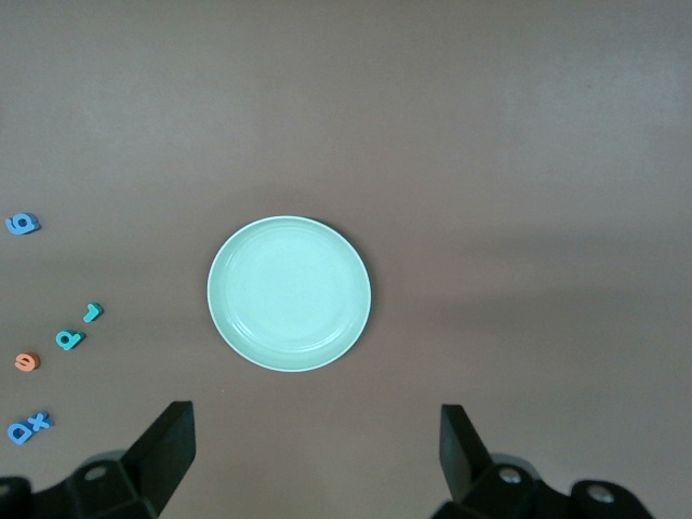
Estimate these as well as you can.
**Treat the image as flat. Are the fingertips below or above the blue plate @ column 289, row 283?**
below

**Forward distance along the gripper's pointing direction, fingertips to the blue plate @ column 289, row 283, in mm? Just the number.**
364

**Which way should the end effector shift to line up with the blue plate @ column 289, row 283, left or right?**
left

